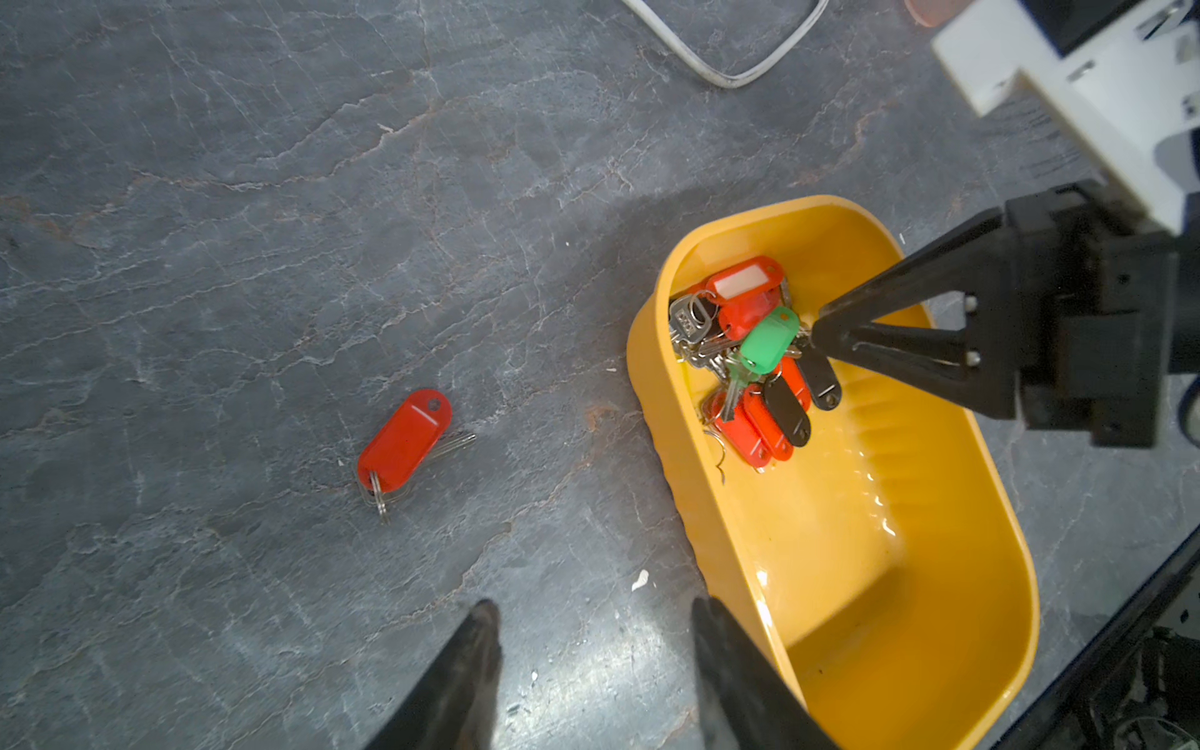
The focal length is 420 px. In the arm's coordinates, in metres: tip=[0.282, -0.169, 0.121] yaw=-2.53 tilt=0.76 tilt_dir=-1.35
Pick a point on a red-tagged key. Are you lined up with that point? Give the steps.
Red-tagged key: at (777, 441)
Going straight down, the gripper lands at: (513, 543)
Error right in the picture ≈ 0.152 m
Error up in the picture ≈ 0.049 m
Picture right, in the arm's axes = (cos(yaw), sin(yaw)) = (cos(-2.53), sin(-2.53)) = (-0.819, -0.574)
Picture up, in the arm's axes = (-sin(yaw), cos(yaw)) = (0.574, -0.819)
Move = error right · picture right + error up · picture up = 0.152 · (-0.819, -0.574) + 0.049 · (0.574, -0.819) = (-0.096, -0.127) m
Target = tip + move = (0.282, -0.169) + (-0.096, -0.127) = (0.186, -0.296) m
Length of the move = √((-0.096)² + (-0.127)²) = 0.159 m
Lined up (within 0.02 m)? 0.159 ≥ 0.02, so no
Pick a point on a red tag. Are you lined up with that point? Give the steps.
Red tag: at (419, 423)
Going straight down, the gripper lands at: (513, 543)
Error right in the picture ≈ -0.046 m
Error up in the picture ≈ 0.052 m
Picture right, in the arm's axes = (cos(yaw), sin(yaw)) = (cos(-2.53), sin(-2.53)) = (-0.819, -0.574)
Picture up, in the arm's axes = (-sin(yaw), cos(yaw)) = (0.574, -0.819)
Move = error right · picture right + error up · picture up = -0.046 · (-0.819, -0.574) + 0.052 · (0.574, -0.819) = (0.068, -0.016) m
Target = tip + move = (0.282, -0.169) + (0.068, -0.016) = (0.350, -0.185) m
Length of the move = √(0.068² + (-0.016)²) = 0.070 m
Lined up (within 0.02 m)? 0.070 ≥ 0.02, so no
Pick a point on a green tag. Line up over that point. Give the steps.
Green tag: at (764, 347)
Going straight down, the gripper lands at: (513, 543)
Error right in the picture ≈ 0.139 m
Error up in the picture ≈ 0.098 m
Picture right, in the arm's axes = (cos(yaw), sin(yaw)) = (cos(-2.53), sin(-2.53)) = (-0.819, -0.574)
Picture up, in the arm's axes = (-sin(yaw), cos(yaw)) = (0.574, -0.819)
Move = error right · picture right + error up · picture up = 0.139 · (-0.819, -0.574) + 0.098 · (0.574, -0.819) = (-0.058, -0.160) m
Target = tip + move = (0.282, -0.169) + (-0.058, -0.160) = (0.224, -0.329) m
Length of the move = √((-0.058)² + (-0.160)²) = 0.170 m
Already lined up (within 0.02 m)? 0.170 ≥ 0.02, so no
